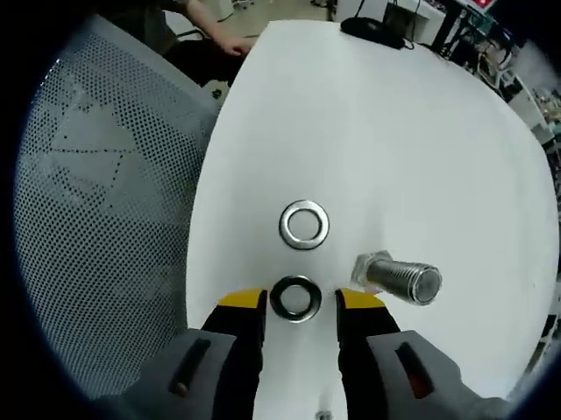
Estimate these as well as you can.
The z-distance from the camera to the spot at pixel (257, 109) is 16.1 centimeters.
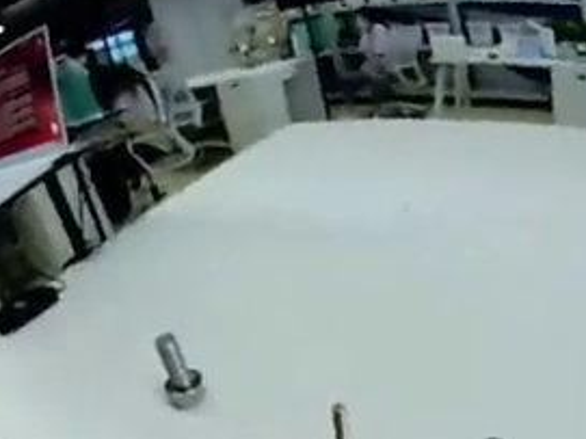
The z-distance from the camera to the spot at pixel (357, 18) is 547.9 centimeters.
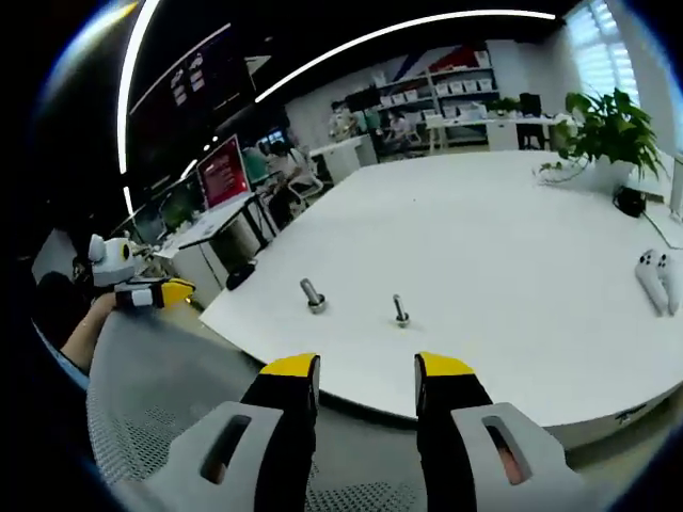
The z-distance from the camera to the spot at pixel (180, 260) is 173.5 centimeters.
